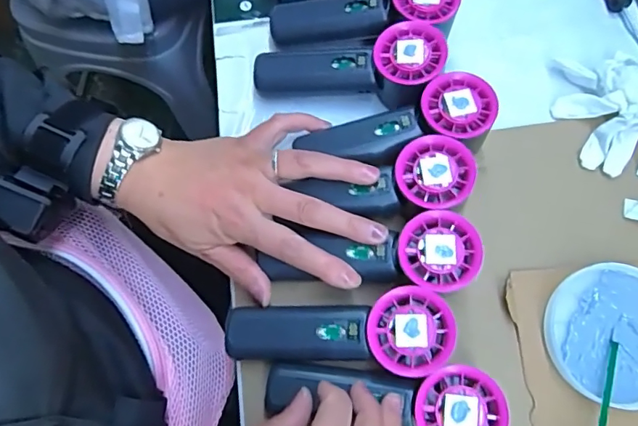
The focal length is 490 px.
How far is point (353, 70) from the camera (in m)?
0.380
